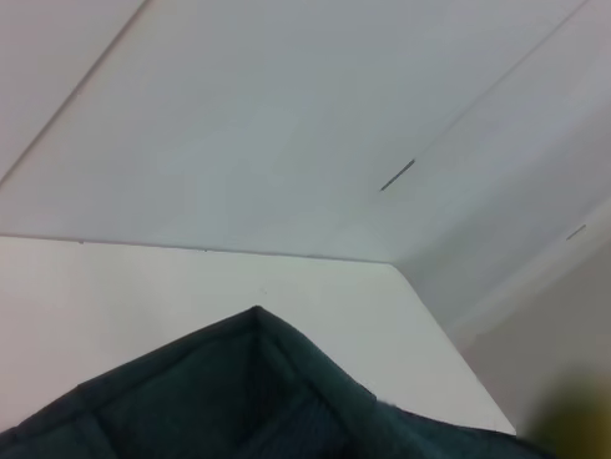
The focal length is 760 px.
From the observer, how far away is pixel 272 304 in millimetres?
643

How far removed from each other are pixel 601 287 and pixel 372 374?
1015 millimetres

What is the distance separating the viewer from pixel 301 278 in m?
0.715

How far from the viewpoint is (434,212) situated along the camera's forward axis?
85.5 centimetres

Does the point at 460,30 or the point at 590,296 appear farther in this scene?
the point at 590,296

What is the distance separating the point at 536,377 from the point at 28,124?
140.0 centimetres

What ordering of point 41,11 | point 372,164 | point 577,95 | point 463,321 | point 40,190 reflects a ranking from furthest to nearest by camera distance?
1. point 463,321
2. point 577,95
3. point 372,164
4. point 40,190
5. point 41,11

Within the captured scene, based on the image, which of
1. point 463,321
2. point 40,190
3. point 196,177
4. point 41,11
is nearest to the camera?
point 41,11

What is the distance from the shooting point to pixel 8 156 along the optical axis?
15.82 inches

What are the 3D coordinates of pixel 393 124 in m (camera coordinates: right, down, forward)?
(0.071, -0.085, 0.614)

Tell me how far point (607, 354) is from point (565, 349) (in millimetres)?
81

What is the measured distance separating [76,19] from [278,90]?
161mm

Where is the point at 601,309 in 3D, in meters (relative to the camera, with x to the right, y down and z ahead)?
(0.601, 0.164, 1.550)

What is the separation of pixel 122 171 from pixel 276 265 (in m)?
0.253

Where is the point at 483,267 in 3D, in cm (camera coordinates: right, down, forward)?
(27.8, 6.0, 119.0)

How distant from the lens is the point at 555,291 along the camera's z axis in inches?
62.80

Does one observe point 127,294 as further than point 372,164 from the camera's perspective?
No

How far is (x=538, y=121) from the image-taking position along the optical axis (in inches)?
31.16

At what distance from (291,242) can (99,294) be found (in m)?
0.248

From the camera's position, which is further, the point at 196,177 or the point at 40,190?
the point at 196,177

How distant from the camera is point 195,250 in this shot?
23.91 inches

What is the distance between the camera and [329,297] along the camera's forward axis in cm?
73.4

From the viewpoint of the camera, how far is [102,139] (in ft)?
1.418
